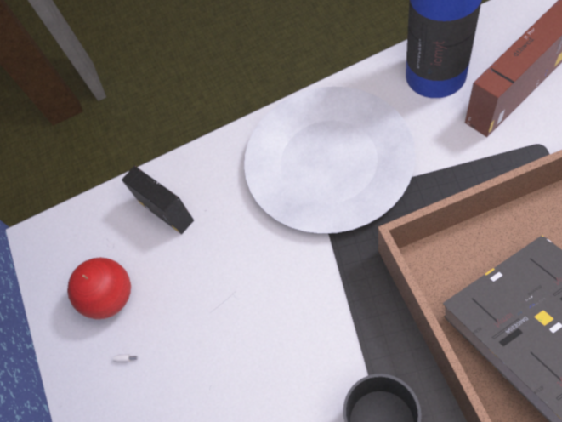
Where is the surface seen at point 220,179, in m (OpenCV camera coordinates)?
(-0.088, -0.047, 0.871)

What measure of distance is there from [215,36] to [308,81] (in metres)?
0.419

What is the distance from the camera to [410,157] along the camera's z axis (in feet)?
2.681

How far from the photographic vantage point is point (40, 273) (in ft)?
2.779

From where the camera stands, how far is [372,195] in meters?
0.809

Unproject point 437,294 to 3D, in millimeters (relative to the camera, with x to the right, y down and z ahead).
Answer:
(193, 104, 742)

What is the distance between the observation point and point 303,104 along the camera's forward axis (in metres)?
0.888

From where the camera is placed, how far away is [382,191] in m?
0.808

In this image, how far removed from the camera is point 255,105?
6.642 ft

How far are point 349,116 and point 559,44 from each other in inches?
11.30

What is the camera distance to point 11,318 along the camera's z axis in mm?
771

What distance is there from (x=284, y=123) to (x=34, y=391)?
0.496 meters

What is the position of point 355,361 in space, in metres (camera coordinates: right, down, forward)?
(0.091, 0.182, 0.726)

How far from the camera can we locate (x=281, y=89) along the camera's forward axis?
2.036 meters

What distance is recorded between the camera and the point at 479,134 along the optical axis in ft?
2.752
